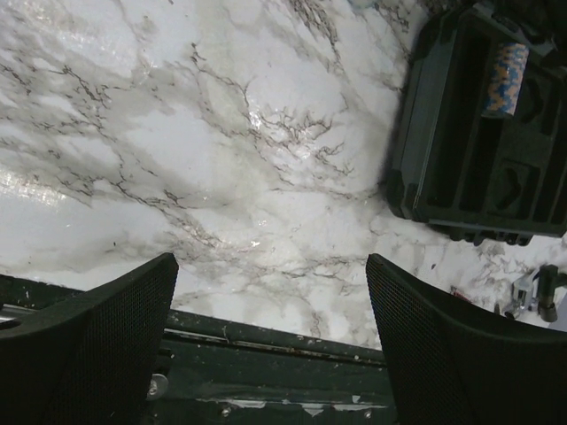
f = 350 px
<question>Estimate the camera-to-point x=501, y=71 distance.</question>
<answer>It's roughly 14 inches from the lens.</answer>
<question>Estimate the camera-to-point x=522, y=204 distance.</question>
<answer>It's roughly 18 inches from the lens.</answer>
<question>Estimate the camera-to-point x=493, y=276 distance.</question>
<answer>It's roughly 23 inches from the lens.</answer>
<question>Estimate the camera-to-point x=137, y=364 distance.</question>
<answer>It's roughly 4 inches from the lens.</answer>
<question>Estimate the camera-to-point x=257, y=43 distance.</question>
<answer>It's roughly 12 inches from the lens.</answer>
